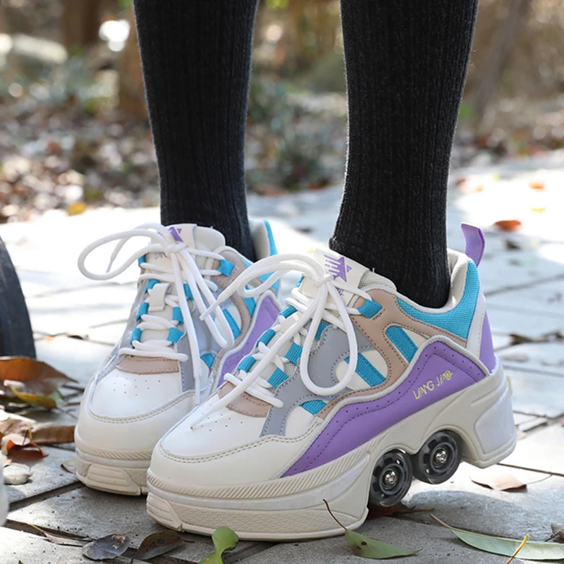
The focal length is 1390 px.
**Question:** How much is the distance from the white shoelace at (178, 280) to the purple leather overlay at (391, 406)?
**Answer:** Around 17.8 centimeters

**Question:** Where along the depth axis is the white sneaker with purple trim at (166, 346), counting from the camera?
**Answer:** Around 94.6 centimeters

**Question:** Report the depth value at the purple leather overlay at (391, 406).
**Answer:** Around 88.0 centimeters

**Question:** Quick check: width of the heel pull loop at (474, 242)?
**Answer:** Around 1.4 centimeters

